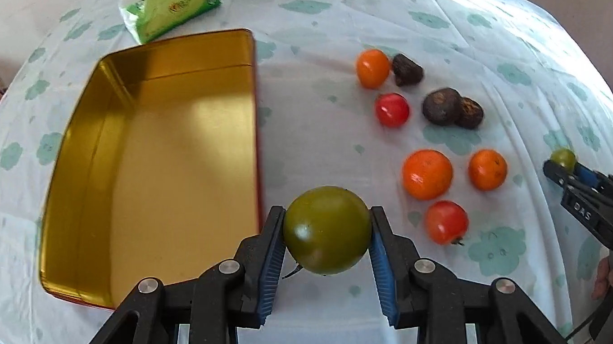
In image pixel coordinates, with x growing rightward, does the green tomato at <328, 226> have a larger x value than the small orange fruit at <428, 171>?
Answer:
no
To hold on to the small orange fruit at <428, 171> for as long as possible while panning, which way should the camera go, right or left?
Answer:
right
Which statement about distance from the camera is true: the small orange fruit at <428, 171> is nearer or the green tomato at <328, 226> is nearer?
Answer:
the green tomato is nearer
